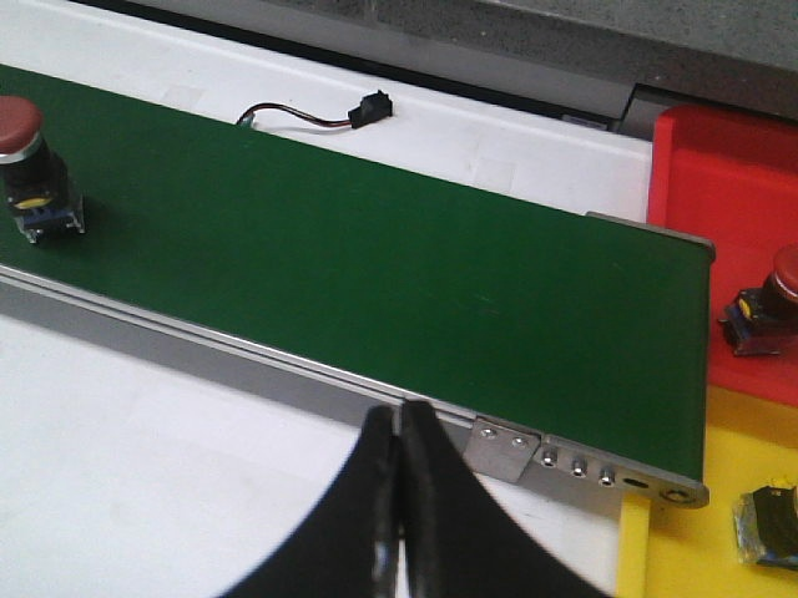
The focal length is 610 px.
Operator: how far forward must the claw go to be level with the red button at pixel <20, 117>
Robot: 20.8 cm
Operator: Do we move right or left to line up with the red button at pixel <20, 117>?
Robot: Left
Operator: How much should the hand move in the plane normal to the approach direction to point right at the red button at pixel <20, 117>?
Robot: Left: 18.5 cm, up: 4.2 cm
